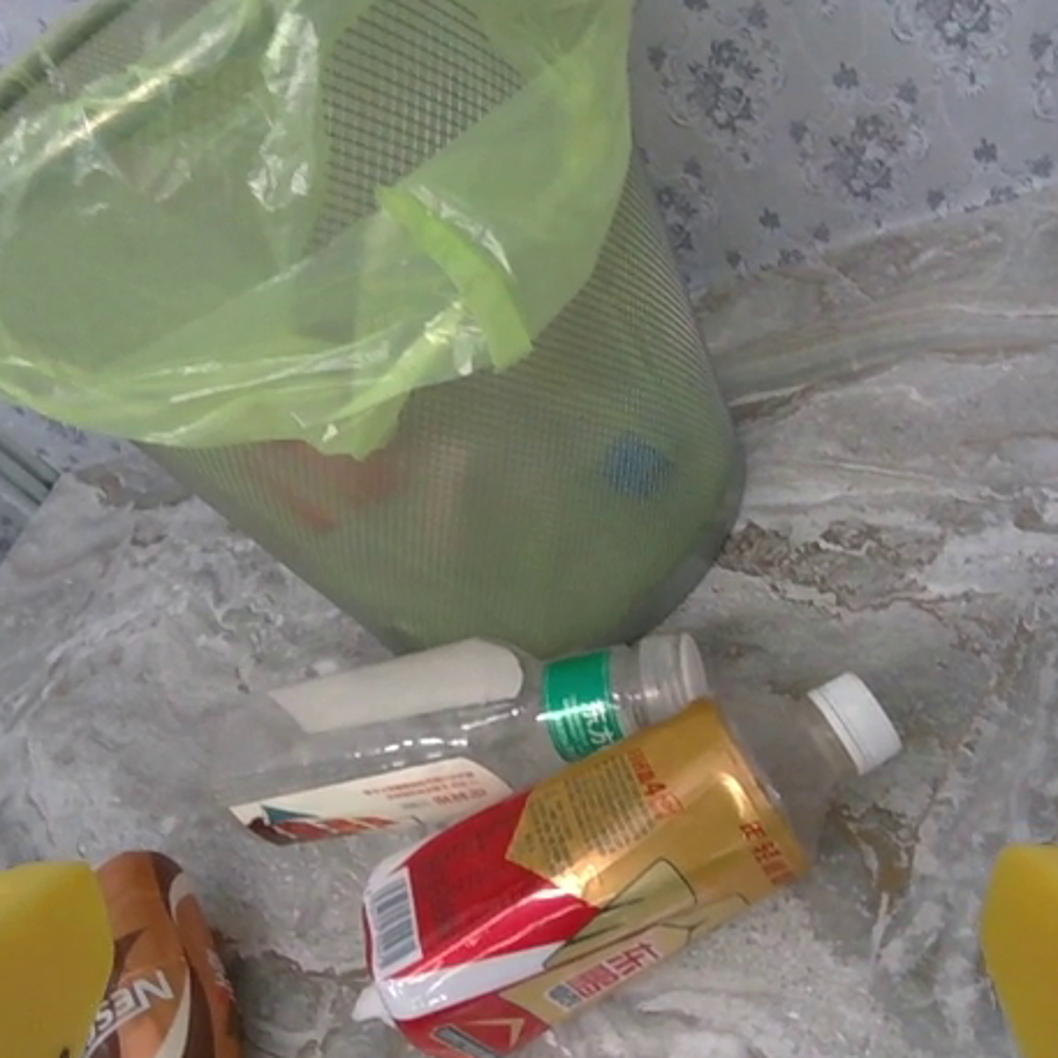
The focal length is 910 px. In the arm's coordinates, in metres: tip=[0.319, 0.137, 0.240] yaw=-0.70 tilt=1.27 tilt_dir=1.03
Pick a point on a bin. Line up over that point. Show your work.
Bin: at (489, 512)
Where the gripper would land: below the picture
Error right in the picture ≈ -0.074 m
Error up in the picture ≈ 0.202 m
Picture right, in the arm's axes = (cos(yaw), sin(yaw)) = (cos(-0.70), sin(-0.70)) = (0.765, -0.644)
Picture up, in the arm's axes = (-sin(yaw), cos(yaw)) = (0.644, 0.765)
Move = error right * picture right + error up * picture up = -0.074 * (0.765, -0.644) + 0.202 * (0.644, 0.765) = (0.073, 0.202) m
Target = tip + move = (0.319, 0.137) + (0.073, 0.202) = (0.392, 0.339) m
Length of the move = sqrt(0.073^2 + 0.202^2) = 0.215 m
Lined up to begin with (within 0.02 m)? 0.215 >= 0.02, so no
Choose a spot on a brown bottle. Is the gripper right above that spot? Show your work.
Brown bottle: at (151, 1029)
Where the gripper would land: below the picture
Error right in the picture ≈ -0.246 m
Error up in the picture ≈ 0.072 m
Picture right, in the arm's axes = (cos(yaw), sin(yaw)) = (cos(-0.70), sin(-0.70)) = (0.765, -0.644)
Picture up, in the arm's axes = (-sin(yaw), cos(yaw)) = (0.644, 0.765)
Move = error right * picture right + error up * picture up = -0.246 * (0.765, -0.644) + 0.072 * (0.644, 0.765) = (-0.142, 0.214) m
Target = tip + move = (0.319, 0.137) + (-0.142, 0.214) = (0.177, 0.351) m
Length of the move = sqrt((-0.142)^2 + 0.214^2) = 0.257 m
Lined up (within 0.02 m)? 0.257 >= 0.02, so no
